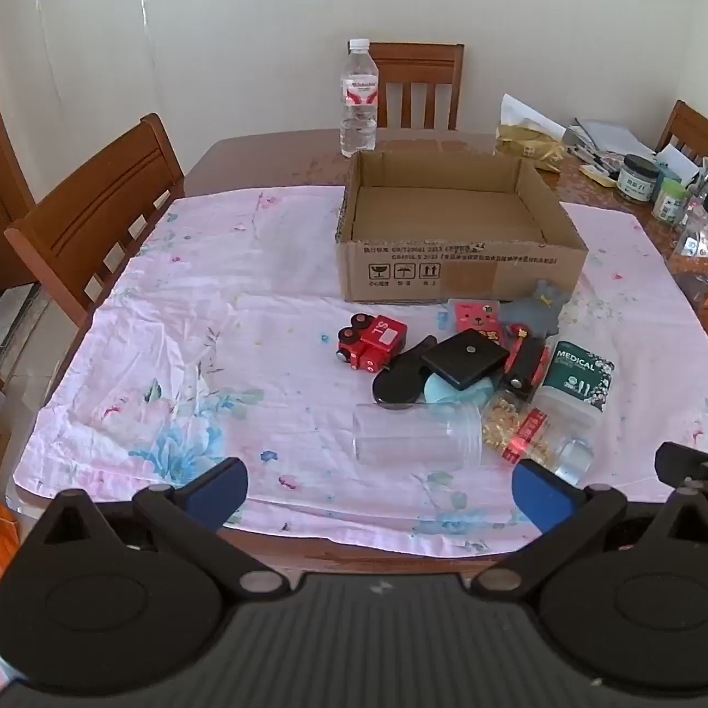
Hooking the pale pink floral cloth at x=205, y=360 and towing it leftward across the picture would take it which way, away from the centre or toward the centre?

Away from the centre

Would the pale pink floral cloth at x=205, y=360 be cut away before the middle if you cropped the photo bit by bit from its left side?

Yes

